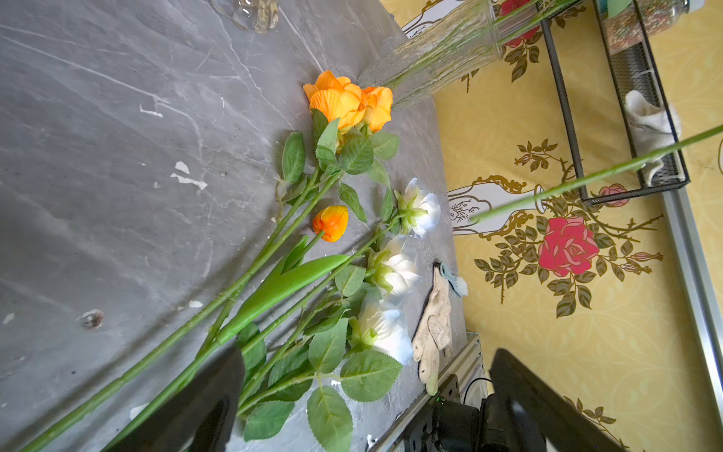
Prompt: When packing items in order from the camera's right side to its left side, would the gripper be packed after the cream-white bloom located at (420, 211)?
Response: yes

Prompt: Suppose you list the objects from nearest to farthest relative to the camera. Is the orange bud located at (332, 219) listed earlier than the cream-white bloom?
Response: yes

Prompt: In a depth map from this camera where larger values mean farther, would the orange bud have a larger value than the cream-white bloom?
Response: no

